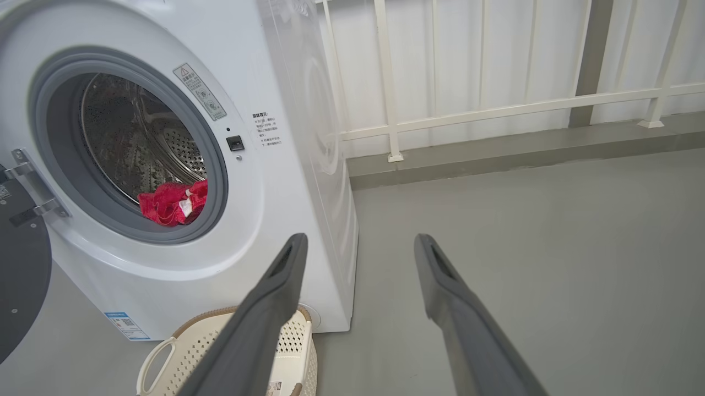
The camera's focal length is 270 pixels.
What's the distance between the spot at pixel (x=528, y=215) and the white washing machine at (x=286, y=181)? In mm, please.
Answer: 818mm
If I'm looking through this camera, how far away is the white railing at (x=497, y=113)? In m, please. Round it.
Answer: 1.21m
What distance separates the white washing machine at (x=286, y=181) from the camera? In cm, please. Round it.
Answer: 41cm
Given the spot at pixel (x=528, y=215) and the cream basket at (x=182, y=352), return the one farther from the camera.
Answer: The spot at pixel (x=528, y=215)
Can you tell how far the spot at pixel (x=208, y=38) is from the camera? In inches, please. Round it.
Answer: 12in
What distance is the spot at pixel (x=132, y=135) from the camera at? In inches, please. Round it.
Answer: 28in
